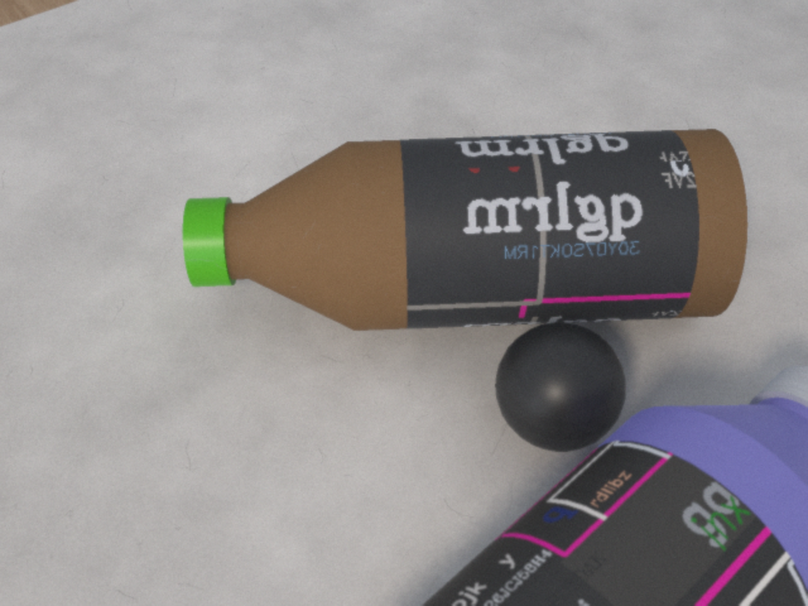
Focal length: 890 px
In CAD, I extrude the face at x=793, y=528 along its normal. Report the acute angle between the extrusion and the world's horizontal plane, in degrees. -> 59
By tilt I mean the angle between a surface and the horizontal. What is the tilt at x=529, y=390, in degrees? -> 52
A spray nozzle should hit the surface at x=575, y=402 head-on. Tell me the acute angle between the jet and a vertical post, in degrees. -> 50
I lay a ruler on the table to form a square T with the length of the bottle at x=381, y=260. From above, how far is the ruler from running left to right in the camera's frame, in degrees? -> 88
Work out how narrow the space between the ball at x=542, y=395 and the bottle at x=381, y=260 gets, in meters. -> 0.006
